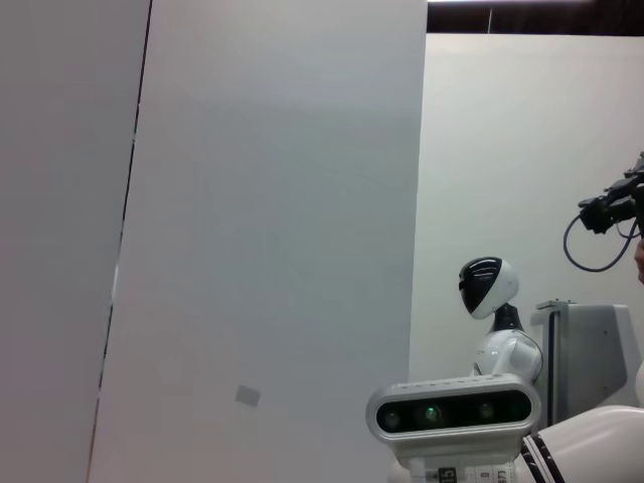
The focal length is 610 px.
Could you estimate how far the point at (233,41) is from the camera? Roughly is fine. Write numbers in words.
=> Eight hundred sixty-seven millimetres.
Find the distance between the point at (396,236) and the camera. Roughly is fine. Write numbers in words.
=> Eight hundred three millimetres.
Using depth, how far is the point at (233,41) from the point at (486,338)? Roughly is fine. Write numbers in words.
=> One thousand four hundred eighty-nine millimetres.
